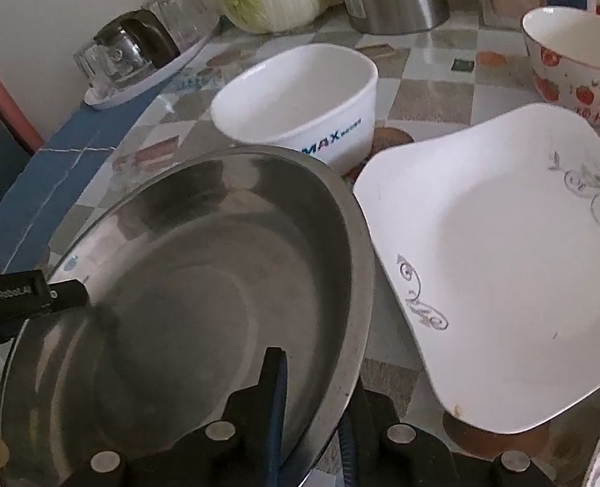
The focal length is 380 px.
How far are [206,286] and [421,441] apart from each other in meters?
0.150

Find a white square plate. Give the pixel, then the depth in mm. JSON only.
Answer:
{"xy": [531, 259], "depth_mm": 174}

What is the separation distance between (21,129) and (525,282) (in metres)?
1.685

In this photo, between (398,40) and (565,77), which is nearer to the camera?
(565,77)

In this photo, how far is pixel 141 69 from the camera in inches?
19.45

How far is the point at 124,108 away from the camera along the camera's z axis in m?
0.480

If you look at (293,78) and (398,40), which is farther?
(398,40)

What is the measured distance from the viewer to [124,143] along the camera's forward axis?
0.404 meters

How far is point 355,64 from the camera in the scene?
0.237m

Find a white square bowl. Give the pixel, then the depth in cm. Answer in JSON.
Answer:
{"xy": [299, 107], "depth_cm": 29.8}

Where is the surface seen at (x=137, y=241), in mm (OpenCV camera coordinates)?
(-109, -2, 236)

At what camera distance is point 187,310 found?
0.194 metres

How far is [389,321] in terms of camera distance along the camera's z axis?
186 mm

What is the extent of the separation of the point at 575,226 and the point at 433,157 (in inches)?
3.77

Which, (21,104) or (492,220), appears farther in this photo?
(21,104)

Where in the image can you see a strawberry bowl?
(589, 61)

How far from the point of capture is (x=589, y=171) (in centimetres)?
17.8

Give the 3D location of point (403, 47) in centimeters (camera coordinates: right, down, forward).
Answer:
(10.7, -20.6, 34.3)

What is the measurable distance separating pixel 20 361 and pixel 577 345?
0.316 metres

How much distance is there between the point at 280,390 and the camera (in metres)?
0.100

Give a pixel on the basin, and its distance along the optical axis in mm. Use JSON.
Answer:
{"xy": [176, 308], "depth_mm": 198}
